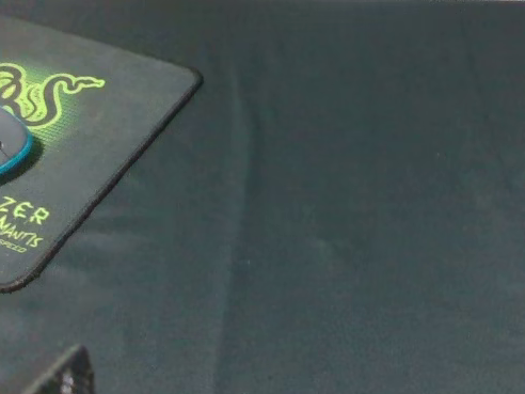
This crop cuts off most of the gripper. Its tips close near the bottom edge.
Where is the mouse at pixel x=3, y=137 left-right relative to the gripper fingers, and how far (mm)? 233 millimeters left
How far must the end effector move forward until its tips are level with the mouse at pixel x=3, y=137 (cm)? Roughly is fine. 37 centimeters
